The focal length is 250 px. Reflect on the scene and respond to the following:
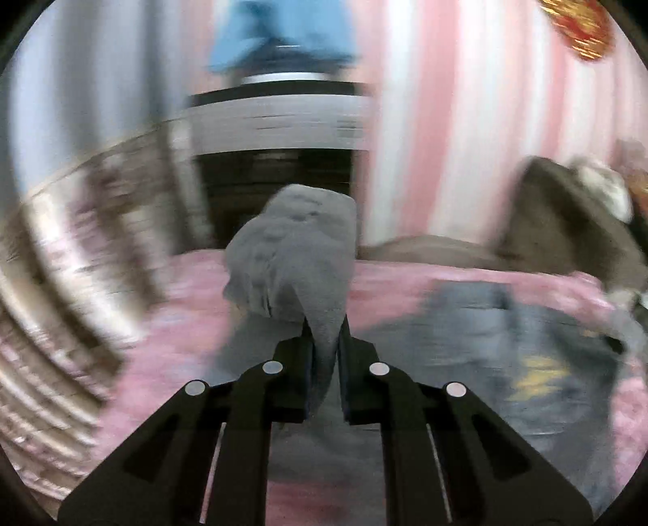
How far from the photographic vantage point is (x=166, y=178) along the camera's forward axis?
0.484 meters

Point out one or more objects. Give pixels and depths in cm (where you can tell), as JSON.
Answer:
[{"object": "bed", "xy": [182, 304], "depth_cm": 34.5}, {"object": "curtain", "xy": [69, 324]}, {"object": "sleeve", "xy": [296, 259]}, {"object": "denim jacket", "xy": [506, 336], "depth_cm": 28.9}]

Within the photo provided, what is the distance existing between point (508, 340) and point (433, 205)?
0.636 metres

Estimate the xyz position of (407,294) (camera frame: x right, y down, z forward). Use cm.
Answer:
(12.9, 5.3, 37.1)

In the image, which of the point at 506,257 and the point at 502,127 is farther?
the point at 506,257

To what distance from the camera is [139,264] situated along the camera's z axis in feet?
1.381

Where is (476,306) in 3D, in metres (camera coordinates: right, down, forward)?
(0.237, 0.071, 0.332)

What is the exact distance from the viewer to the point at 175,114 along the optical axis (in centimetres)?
54.5

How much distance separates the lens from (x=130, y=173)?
358mm

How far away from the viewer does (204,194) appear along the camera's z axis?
49.2 centimetres

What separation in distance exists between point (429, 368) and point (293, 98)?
0.461 metres

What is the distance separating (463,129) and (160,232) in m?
0.902

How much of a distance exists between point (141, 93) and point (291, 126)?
349 millimetres

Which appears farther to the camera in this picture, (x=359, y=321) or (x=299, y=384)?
(x=359, y=321)

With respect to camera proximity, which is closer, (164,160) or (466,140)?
(164,160)

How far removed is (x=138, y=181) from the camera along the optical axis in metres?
0.383

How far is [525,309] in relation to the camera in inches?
11.91

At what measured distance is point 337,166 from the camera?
45.3cm
